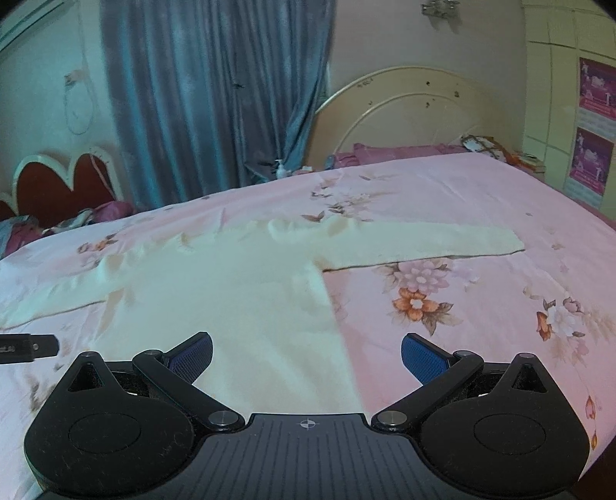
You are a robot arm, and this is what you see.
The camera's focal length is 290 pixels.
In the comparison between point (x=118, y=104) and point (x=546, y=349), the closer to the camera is point (x=546, y=349).
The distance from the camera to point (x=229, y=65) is 128.0 cm.
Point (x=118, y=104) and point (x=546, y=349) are 204.8 cm apart.
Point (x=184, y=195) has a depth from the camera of 167.5 cm.
